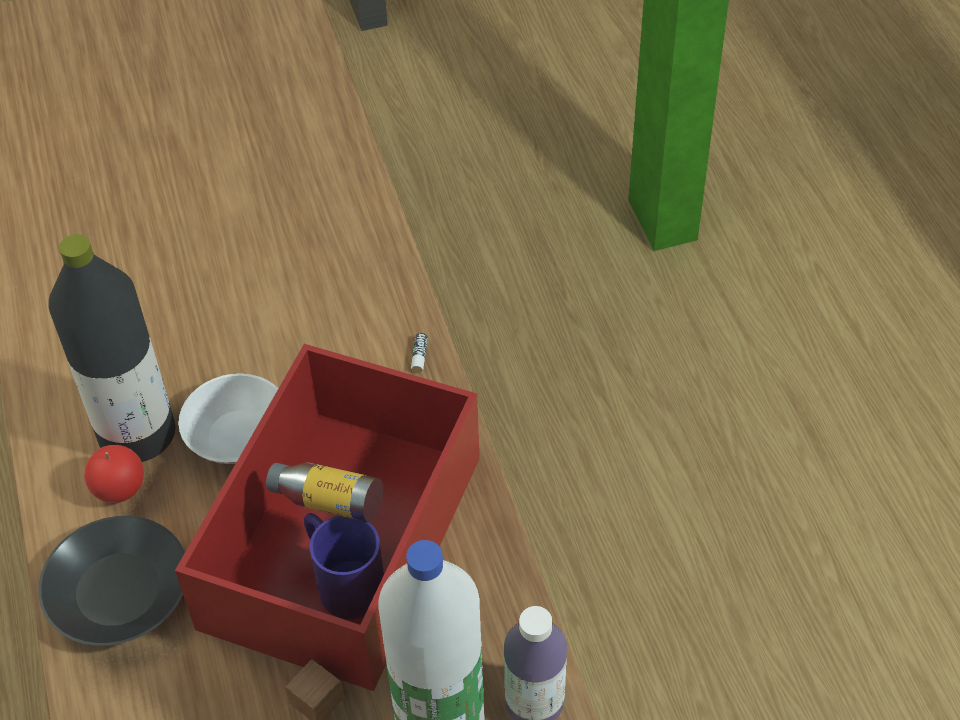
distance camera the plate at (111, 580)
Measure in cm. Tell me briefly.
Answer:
Somewhere near 164 centimetres.
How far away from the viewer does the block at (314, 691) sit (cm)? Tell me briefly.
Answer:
Depth: 152 centimetres.
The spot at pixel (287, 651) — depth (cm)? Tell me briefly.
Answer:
Estimated at 156 centimetres.
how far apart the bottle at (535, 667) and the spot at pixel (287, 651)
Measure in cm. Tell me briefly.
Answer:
About 27 centimetres, straight-line.
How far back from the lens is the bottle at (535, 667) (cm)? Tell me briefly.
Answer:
The bottle at (535, 667) sits about 144 centimetres away.
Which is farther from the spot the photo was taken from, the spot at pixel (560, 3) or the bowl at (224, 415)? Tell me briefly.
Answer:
It's the spot at pixel (560, 3).
